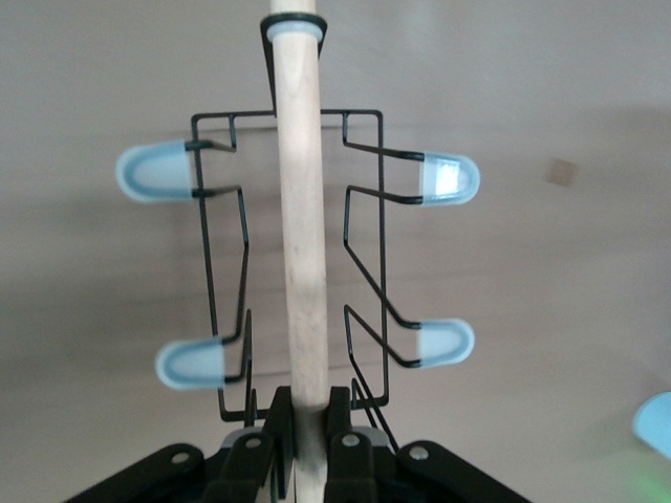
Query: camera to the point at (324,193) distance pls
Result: 36.9 centimeters
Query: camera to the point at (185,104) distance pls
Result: 33.0 centimeters
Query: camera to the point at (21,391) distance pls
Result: 38.5 centimeters
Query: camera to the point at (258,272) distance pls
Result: 38.3 centimeters
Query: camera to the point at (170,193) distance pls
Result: 14.3 centimeters
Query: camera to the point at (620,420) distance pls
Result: 50.8 centimeters
